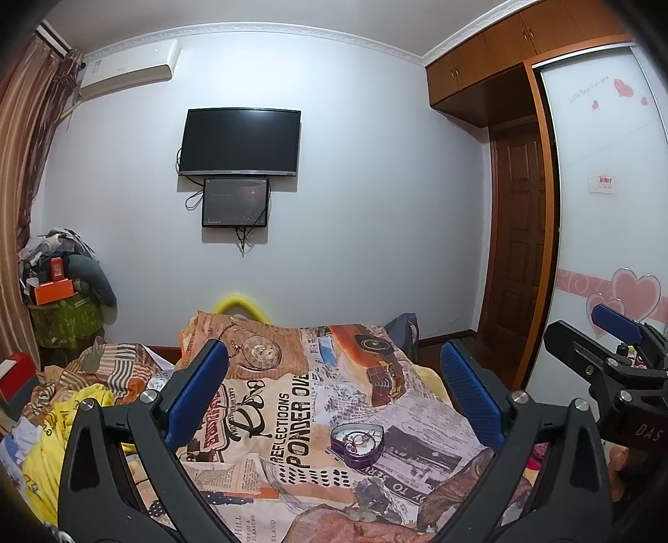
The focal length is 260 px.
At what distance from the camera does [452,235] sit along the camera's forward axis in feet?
6.456

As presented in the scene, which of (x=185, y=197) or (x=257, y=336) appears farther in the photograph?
(x=185, y=197)

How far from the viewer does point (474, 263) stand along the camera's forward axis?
6.902 feet

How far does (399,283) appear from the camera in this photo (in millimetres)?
1875

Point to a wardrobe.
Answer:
(605, 208)

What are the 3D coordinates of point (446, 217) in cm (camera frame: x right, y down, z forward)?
(90.4, -41.9, 192.0)

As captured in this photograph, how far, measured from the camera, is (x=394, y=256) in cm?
182.4

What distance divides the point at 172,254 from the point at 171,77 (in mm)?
1265

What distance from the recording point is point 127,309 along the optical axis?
4.253 feet

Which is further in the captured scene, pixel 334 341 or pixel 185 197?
pixel 185 197

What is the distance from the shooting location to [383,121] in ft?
5.364

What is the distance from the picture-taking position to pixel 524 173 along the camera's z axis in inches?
61.35

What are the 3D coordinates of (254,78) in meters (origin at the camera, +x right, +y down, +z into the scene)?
(-0.540, -1.285, 1.318)

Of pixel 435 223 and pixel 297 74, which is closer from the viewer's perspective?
pixel 297 74

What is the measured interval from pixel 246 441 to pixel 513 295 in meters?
2.141

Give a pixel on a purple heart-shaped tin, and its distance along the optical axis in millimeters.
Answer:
(358, 445), 389 millimeters

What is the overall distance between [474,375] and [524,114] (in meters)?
2.327

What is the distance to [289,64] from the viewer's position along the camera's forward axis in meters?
1.365

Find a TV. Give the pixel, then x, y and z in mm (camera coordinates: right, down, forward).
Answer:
(240, 141), at (-564, -757, 1322)

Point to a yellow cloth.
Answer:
(62, 421)

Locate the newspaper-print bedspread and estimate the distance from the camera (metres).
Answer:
[292, 400], 0.518 metres

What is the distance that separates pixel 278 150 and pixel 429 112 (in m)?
1.305
